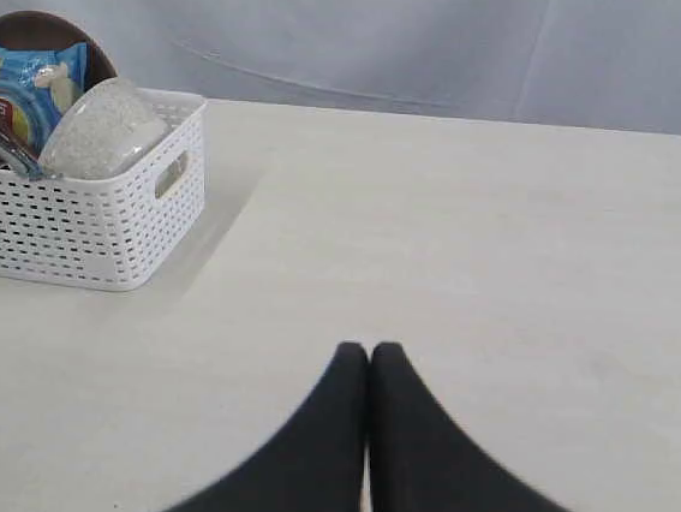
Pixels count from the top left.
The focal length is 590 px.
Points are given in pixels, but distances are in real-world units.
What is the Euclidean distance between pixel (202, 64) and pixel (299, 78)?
17.1 cm
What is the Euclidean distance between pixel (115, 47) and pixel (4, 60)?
63.0 cm
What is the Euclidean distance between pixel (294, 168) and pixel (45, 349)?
27.1 cm
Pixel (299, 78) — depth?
98.5 cm
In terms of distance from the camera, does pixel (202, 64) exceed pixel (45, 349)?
Yes
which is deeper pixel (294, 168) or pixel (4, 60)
Pixel (294, 168)
